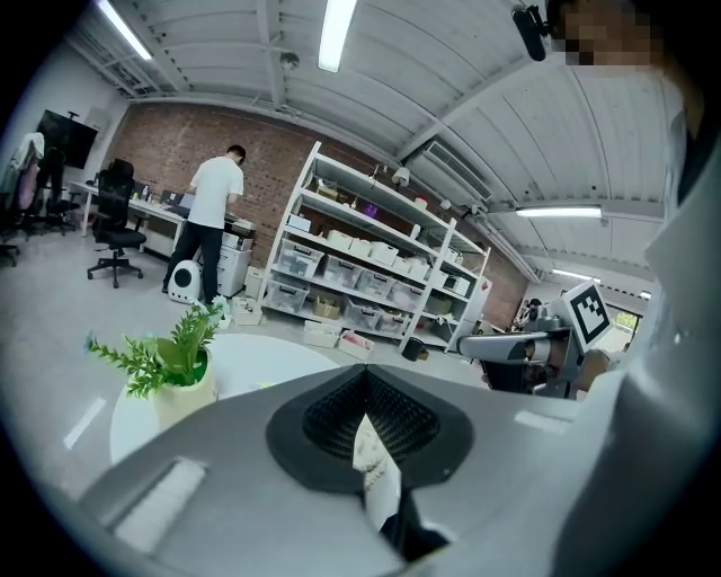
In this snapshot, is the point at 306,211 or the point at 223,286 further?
the point at 306,211

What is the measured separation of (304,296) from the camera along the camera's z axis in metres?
1.707

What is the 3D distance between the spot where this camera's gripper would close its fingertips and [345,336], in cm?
180.0

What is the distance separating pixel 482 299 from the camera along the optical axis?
267.3 cm

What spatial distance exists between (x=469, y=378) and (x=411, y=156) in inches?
129.72

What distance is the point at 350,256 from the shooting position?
2301mm

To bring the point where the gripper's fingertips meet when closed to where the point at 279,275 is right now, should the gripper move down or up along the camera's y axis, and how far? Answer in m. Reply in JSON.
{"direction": "up", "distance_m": 0.147}

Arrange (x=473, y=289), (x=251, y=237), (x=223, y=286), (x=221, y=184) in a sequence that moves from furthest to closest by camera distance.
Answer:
(x=473, y=289) → (x=251, y=237) → (x=223, y=286) → (x=221, y=184)

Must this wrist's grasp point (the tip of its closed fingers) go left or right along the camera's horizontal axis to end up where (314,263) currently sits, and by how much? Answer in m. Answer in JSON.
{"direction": "left", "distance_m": 0.470}

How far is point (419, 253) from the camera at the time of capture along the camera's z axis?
8.264 ft

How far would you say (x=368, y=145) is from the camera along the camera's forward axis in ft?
6.636

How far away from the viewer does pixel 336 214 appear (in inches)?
83.33

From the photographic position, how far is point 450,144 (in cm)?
170.8

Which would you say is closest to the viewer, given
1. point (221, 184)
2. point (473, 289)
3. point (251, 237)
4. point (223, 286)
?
point (221, 184)

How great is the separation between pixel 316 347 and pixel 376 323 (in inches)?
32.12

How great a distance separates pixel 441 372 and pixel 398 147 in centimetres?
328.2

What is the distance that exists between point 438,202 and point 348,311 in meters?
2.324

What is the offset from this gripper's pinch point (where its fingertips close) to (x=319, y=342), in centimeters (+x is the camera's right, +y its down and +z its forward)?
(-43.1, 52.4, 151.8)

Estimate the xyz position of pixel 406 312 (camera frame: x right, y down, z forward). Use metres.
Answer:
(0.608, 0.393, 2.288)

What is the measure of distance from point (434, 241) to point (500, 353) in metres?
2.930

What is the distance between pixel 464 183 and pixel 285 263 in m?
2.514

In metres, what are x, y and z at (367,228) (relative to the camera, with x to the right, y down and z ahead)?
(0.082, -0.767, 2.268)

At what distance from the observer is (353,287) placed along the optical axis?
1.964 m

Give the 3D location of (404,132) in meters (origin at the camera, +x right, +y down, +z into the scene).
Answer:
(0.583, -2.056, 1.822)

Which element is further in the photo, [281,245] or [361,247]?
[361,247]

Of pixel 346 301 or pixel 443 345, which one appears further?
pixel 443 345

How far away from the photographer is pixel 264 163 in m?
1.846
